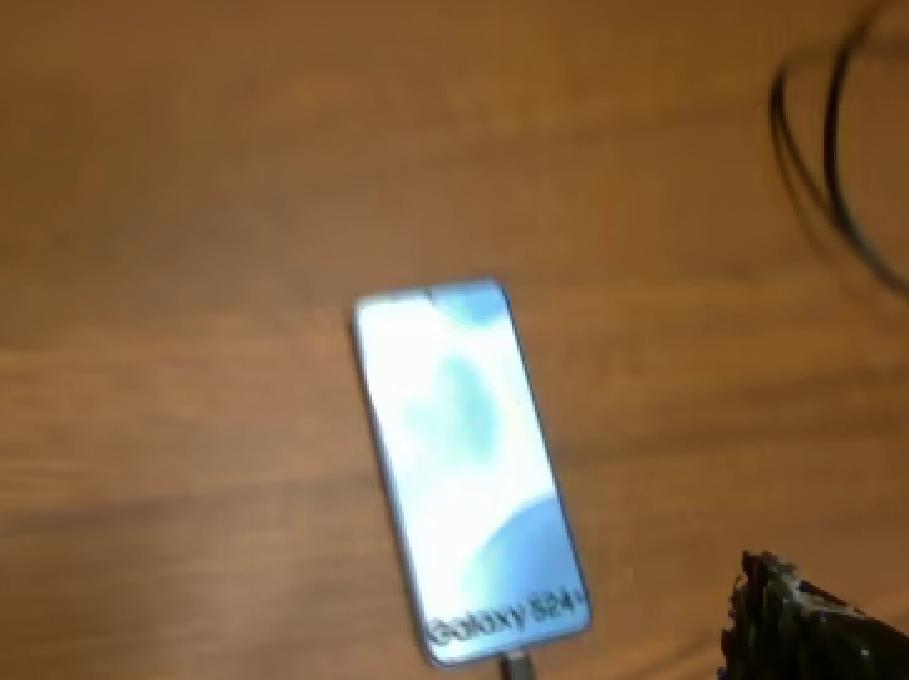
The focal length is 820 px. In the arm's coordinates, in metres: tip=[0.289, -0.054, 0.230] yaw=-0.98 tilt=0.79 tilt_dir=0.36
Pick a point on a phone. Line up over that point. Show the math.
Phone: at (470, 483)
Spot straight below the gripper: (213, 581)
Error right in the image ≈ 0.107 m
Error up in the image ≈ 0.040 m
Image right, in the arm's axes = (cos(yaw), sin(yaw)) = (cos(-0.98), sin(-0.98)) = (0.557, -0.830)
Image up, in the arm's axes = (-sin(yaw), cos(yaw)) = (0.830, 0.557)
Move = error right × image right + error up × image up = 0.107 × (0.557, -0.830) + 0.040 × (0.830, 0.557) = (0.093, -0.067) m
New position = tip + move = (0.289, -0.054) + (0.093, -0.067) = (0.382, -0.121) m
Length of the move = √(0.093² + (-0.067)²) = 0.115 m
Lined up before the move (within 0.02 m)? 0.115 ≥ 0.02, so no
